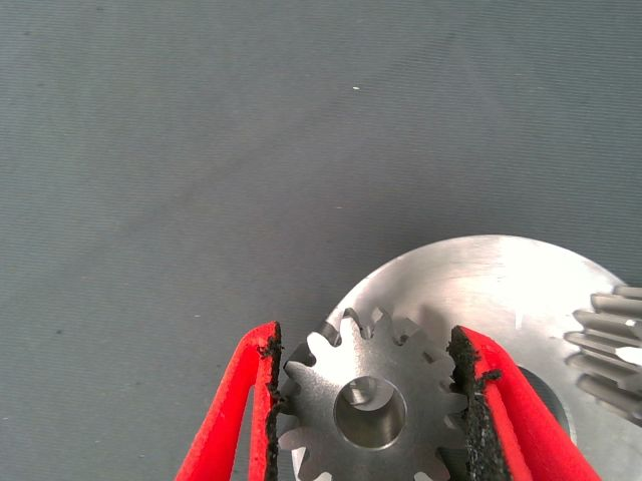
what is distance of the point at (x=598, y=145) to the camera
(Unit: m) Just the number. 0.140
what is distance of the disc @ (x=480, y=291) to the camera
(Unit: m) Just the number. 0.132
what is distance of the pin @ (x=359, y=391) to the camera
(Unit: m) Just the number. 0.093
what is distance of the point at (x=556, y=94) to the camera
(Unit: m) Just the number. 0.142
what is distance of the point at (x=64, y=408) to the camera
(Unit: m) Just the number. 0.144
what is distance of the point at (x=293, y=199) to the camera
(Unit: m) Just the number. 0.144
